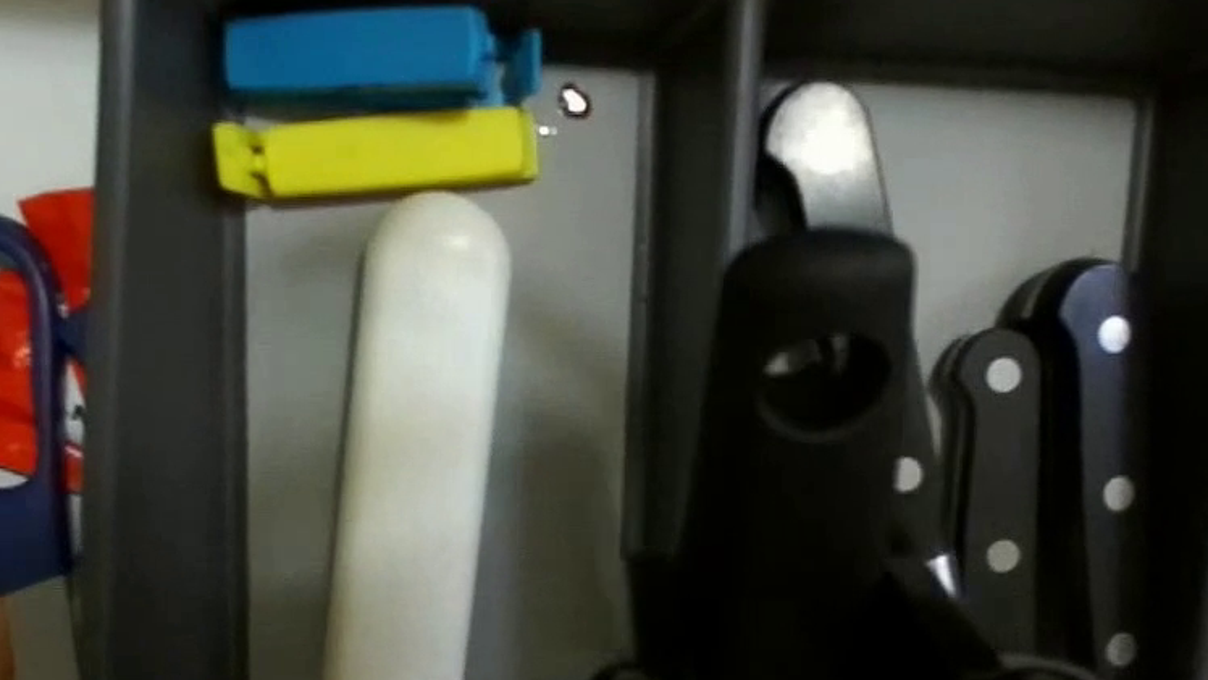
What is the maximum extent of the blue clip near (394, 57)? It comes to about 60 millimetres.
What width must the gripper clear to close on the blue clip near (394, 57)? Probably around 18 millimetres.
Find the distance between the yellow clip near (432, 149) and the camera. Roughly 236 millimetres.
